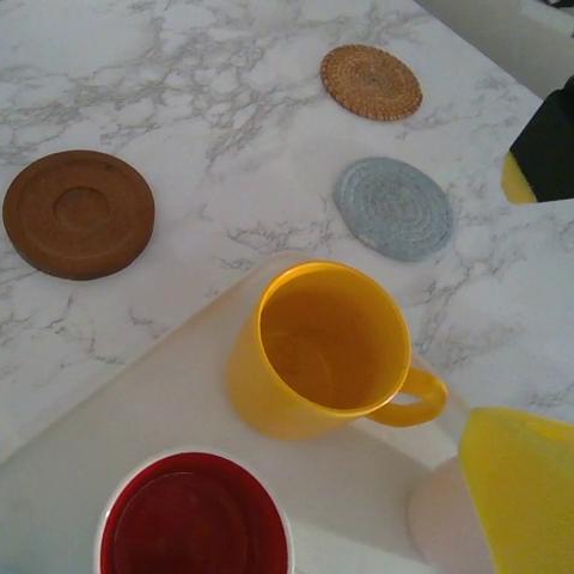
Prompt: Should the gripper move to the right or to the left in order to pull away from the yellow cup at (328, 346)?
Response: Left.

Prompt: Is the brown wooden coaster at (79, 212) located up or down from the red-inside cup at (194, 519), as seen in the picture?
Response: Up.

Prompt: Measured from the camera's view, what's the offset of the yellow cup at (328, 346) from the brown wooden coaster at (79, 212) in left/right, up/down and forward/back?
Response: 176mm right, then 94mm down, then 37mm back.

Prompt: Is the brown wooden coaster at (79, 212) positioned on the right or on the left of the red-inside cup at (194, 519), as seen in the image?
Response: Left.

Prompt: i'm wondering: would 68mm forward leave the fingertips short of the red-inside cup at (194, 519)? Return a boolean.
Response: True

